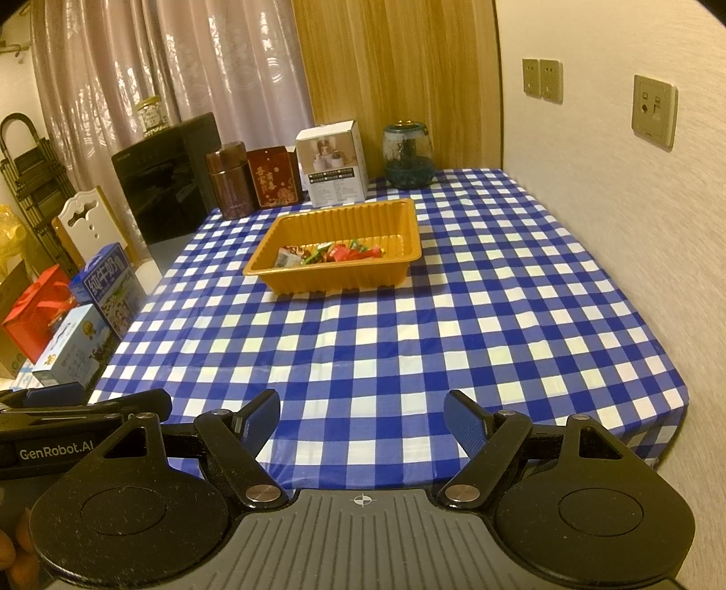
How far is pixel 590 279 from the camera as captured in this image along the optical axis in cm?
46.5

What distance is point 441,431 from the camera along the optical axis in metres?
0.33

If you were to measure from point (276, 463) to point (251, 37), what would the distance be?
1.82 m

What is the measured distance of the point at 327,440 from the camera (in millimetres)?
339

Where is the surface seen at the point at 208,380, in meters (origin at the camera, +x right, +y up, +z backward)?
(-0.210, -0.091, -0.425)

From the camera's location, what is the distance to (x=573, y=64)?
39.0 centimetres

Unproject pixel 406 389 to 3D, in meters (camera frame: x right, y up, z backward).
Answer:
(0.049, -0.086, -0.376)

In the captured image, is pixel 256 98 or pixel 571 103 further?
pixel 256 98

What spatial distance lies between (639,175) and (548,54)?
0.34 metres

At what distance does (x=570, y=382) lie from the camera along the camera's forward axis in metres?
0.34

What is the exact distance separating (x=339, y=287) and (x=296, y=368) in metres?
0.16

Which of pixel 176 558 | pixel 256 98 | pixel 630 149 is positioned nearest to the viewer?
pixel 176 558

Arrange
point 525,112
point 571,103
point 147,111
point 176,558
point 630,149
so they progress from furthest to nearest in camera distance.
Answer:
1. point 147,111
2. point 525,112
3. point 571,103
4. point 630,149
5. point 176,558

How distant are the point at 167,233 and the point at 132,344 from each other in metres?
0.72

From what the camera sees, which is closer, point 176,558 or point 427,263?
point 176,558

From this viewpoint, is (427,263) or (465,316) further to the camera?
(427,263)

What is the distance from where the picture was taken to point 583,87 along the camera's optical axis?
39.4 cm

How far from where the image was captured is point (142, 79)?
1215mm

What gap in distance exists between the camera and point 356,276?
0.51m

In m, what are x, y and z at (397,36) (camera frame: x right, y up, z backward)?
(0.086, 0.691, -0.633)

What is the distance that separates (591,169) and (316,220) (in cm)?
52.9

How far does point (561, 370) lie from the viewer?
0.35 meters

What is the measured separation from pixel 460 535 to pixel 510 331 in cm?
41.0
